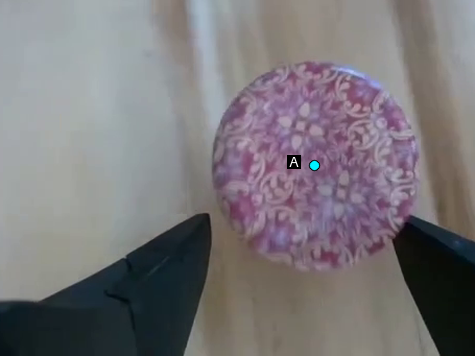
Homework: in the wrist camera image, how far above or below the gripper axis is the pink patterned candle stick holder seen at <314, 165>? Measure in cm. Up 2.6 centimetres
